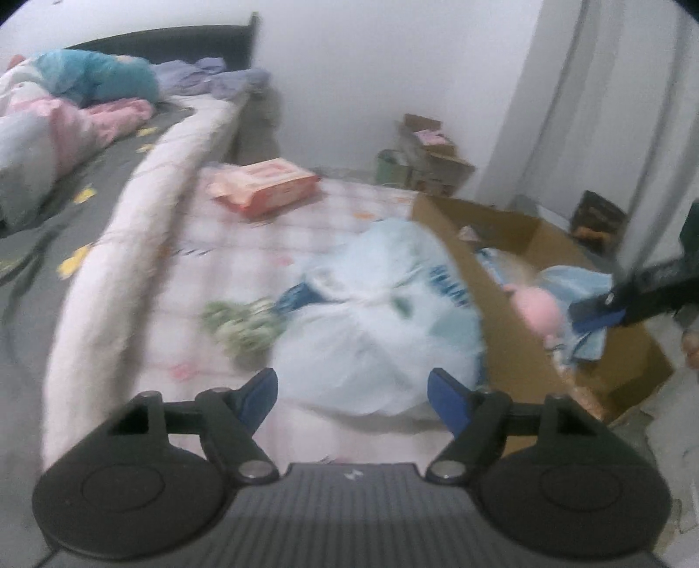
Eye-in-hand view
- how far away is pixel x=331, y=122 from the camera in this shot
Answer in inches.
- 70.4 inches.
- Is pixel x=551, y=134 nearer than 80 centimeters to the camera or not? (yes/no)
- No.
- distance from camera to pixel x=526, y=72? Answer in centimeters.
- 117.9 centimeters.
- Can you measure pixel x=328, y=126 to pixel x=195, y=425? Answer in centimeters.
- 203.7 centimeters.
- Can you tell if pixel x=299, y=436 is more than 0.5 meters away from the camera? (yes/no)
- No.
